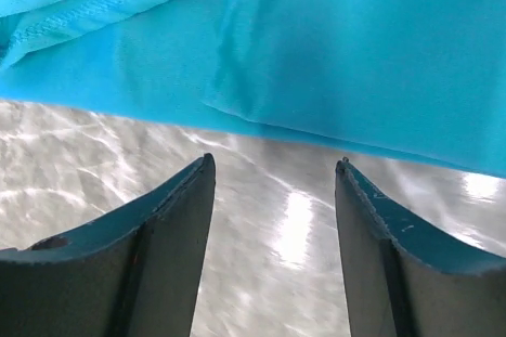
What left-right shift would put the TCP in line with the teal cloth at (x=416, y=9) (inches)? It comes to 2.4 inches right.
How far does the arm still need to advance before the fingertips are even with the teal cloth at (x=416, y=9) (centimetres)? 8.0 centimetres forward.
